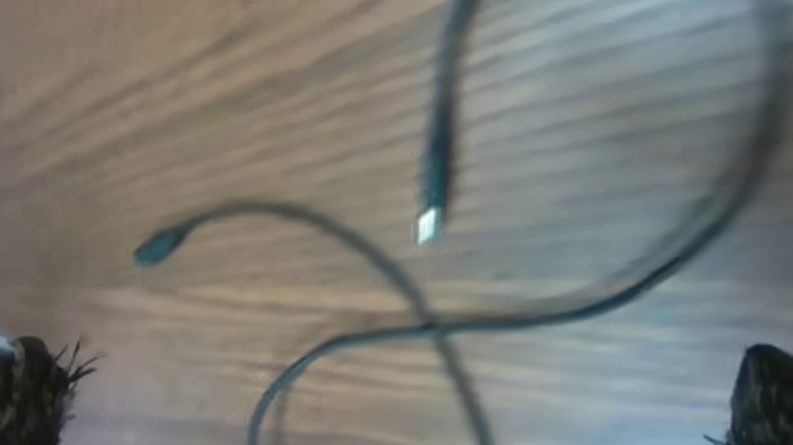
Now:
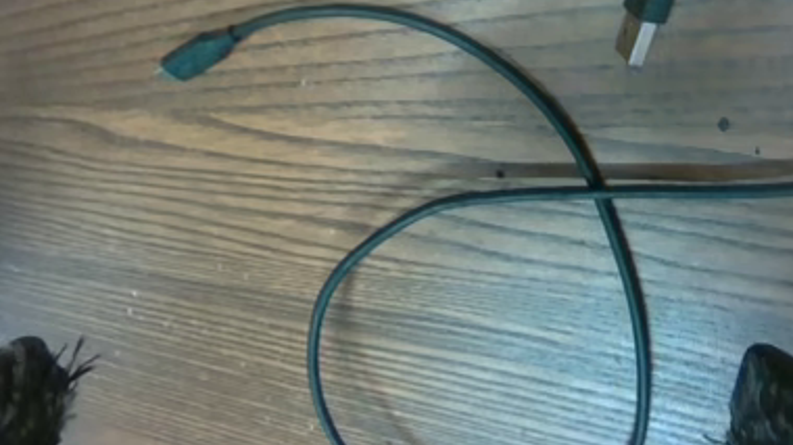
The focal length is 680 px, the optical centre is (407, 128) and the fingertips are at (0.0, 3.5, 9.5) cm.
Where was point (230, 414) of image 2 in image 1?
out of view
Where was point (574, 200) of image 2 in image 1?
[418, 337]
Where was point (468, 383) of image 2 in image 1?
out of view
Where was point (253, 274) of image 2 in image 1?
[213, 411]
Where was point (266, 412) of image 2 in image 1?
out of view
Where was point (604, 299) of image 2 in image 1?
[452, 412]
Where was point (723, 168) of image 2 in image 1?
[508, 307]
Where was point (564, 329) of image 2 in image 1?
[430, 437]
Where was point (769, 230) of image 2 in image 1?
[547, 351]
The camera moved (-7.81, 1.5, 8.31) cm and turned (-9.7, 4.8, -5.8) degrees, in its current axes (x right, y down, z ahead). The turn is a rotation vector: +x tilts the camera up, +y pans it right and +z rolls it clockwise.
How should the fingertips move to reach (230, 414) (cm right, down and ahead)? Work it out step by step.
In image 1: out of view, so can't triangulate
Depth by eye ~ 29.9 cm
Right of the camera = (x - centre x) * depth / focal length = (230 - 407) * 29.9 / 680 = -7.8 cm
Down from the camera = (y - centre y) * depth / focal length = (414 - 128) * 29.9 / 680 = 12.6 cm
Offset = (right, down, depth) - fingertips = (-7.8, 12.6, 29.9) - (0.0, 3.5, 9.5) = (-7.8, 9.1, 20.4) cm
Would the fingertips close on that exact spot? no
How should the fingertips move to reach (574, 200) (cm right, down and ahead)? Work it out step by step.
In image 1: (418, 337)
Lens distortion: small
Without the rotation = (418, 337) rotated by (9.7, -4.8, 5.8) degrees = (347, 214)
Disparity in x = 347 - 574 = -227 px
Pixels from centre = 347 - 407 = -60 px
Depth = (focal length * move right - pixels from centre * move ahead) / disparity = (680 * (-7.81) - (-60) * 8.31) / (-227) = (-5310.8 - (-498.6)) / (-227) = -4812.2 / (-227) = 21.2 cm
Right of the camera = (x - centre x) * depth / focal length = (574 - 407) * 21.2 / 680 = 5.2 cm
Down from the camera = (y - centre y) * depth / focal length = (200 - 128) * 21.2 / 680 = 2.2 cm
Offset = (right, down, depth) - fingertips = (5.2, 2.2, 21.2) - (0.0, 3.5, 9.5) = (5.2, -1.3, 11.7) cm
Would the fingertips close on that exact spot? no
